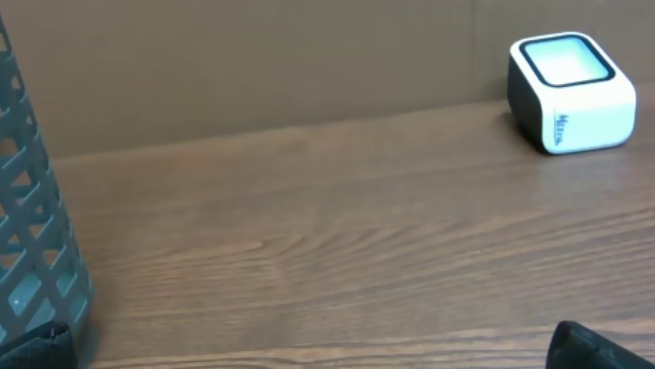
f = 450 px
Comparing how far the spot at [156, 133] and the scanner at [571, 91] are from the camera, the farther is the spot at [156, 133].
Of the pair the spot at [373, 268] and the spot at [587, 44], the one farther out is the spot at [587, 44].
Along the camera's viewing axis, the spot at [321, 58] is 58.3 cm out.
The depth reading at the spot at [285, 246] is 39.1 cm.
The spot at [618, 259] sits 33.1 cm from the camera.
